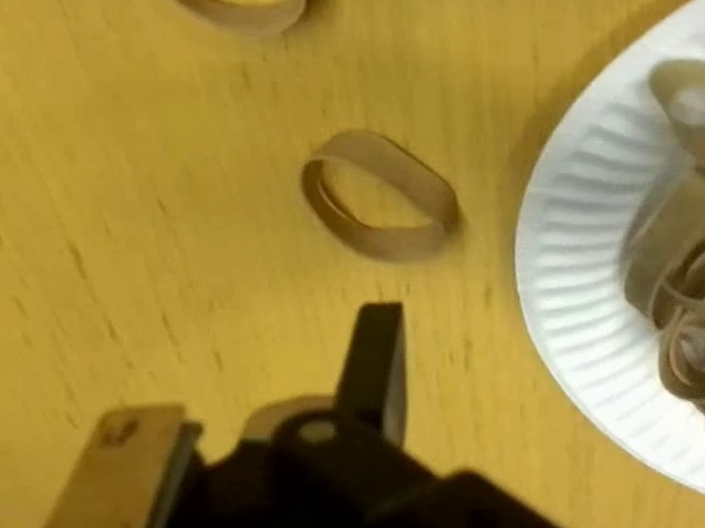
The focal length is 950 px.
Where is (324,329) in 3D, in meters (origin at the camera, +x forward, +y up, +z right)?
(0.356, -0.024, -0.009)

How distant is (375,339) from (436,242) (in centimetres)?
15.9

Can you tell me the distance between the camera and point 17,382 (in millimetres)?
452

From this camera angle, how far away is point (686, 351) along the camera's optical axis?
0.909 ft

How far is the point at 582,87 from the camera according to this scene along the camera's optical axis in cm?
24.5

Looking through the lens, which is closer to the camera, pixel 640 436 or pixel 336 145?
pixel 336 145

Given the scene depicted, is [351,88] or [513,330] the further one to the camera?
[513,330]

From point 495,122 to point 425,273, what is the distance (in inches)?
2.80

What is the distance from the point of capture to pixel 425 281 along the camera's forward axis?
12.61 inches

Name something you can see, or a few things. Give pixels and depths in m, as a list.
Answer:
- white plate (570, 250): 0.273 m

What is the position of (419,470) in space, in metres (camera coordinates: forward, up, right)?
(0.107, -0.023, 0.008)

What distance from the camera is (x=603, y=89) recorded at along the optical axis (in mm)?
231

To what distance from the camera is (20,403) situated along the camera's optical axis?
1.526ft

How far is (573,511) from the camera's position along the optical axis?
1.285 ft

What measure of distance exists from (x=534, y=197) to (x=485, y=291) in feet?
0.198

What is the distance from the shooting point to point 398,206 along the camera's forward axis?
0.298m

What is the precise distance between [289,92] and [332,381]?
0.451 feet

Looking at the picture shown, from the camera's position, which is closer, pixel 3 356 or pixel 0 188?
pixel 0 188
